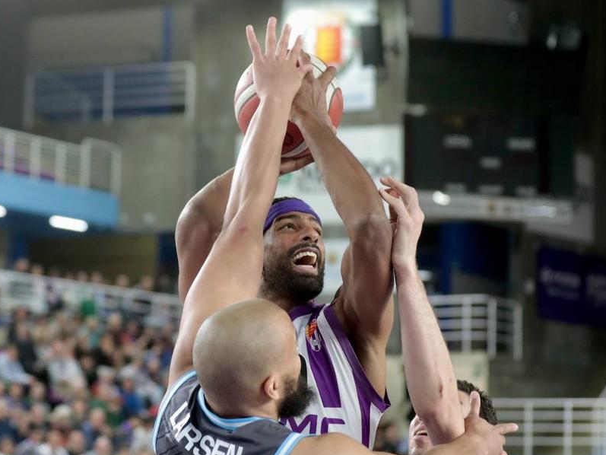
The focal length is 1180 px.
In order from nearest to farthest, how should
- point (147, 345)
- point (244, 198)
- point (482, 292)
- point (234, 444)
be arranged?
point (234, 444) < point (244, 198) < point (147, 345) < point (482, 292)

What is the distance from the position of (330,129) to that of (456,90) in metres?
17.3

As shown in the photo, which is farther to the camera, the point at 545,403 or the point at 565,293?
the point at 565,293

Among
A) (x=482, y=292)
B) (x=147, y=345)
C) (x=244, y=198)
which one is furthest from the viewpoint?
(x=482, y=292)

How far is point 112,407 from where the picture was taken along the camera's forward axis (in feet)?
52.3

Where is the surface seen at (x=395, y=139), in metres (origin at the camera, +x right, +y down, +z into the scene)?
(1.60, -1.52, 20.41)

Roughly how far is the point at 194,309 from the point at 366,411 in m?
0.67

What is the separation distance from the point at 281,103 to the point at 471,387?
1.16m

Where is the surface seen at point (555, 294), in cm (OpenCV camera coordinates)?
(524, 138, 2434)

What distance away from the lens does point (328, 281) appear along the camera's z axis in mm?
20126

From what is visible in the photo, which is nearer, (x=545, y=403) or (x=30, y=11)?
(x=545, y=403)

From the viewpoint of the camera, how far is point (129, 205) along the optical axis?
78.5 feet

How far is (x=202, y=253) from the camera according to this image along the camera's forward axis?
3934 mm

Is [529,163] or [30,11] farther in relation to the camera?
[30,11]

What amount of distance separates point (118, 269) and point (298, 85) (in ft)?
75.3

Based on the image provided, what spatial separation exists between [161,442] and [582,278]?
74.6ft

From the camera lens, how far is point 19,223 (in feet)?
80.3

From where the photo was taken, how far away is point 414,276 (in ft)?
11.8

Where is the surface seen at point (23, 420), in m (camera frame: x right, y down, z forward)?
(-3.32, 2.30, 14.20)

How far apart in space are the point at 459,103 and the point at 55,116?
942cm

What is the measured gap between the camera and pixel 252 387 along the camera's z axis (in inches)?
117

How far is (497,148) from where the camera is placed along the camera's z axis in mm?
20604

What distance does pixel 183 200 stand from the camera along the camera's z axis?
2286cm
